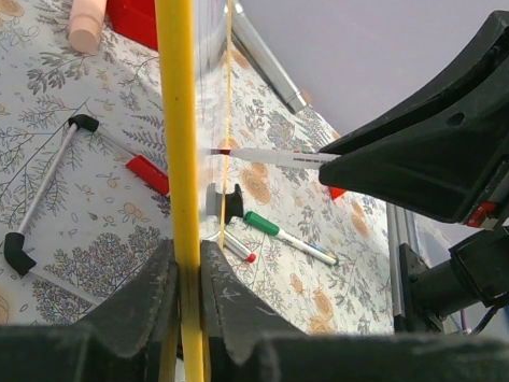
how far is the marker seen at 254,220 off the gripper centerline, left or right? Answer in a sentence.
The left-right offset of the marker seen at 254,220 with respect to the end effector is 6.0cm to the right.
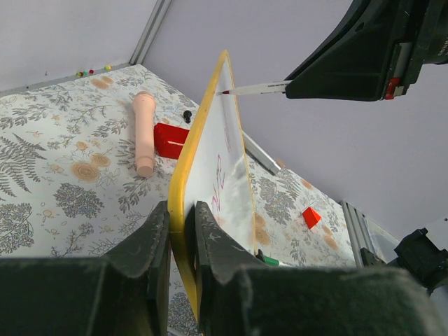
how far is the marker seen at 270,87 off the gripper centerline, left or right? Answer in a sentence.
The left-right offset of the marker seen at 270,87 with respect to the end effector is 8.5cm to the right.
